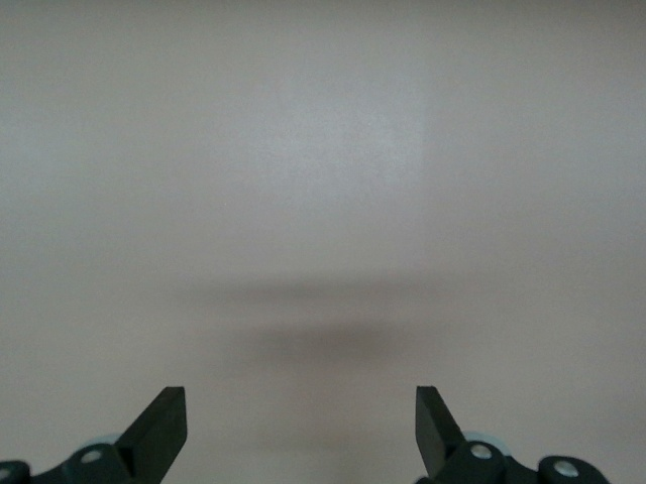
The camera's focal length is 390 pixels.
- spatial distance the spot at (483, 418) to the spot at (265, 307) (inches): 14
- nearest to cam (the spot at (179, 388)|the spot at (265, 307)): spot at (179, 388)
- distance camera to the spot at (62, 156) (inches): 21
- range the spot at (131, 257) to the spot at (179, 388) (inches): 17
- true distance the spot at (62, 156) to the spot at (581, 19) (inches): 28
- camera range to the spot at (625, 161) (inches): 20
- lens-to-spot at (581, 19) distance (inches): 20
